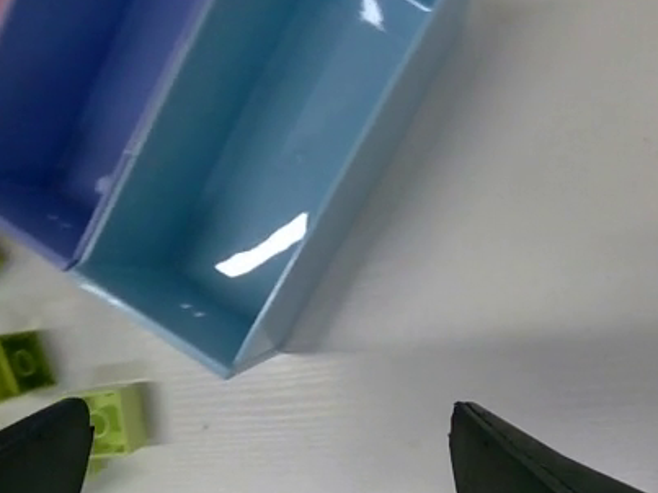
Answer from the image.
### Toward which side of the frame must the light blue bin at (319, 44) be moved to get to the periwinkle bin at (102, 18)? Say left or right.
Left

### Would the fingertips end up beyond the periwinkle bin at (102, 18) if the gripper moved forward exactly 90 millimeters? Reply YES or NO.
NO

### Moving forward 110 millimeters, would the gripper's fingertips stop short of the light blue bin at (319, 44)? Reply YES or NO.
YES

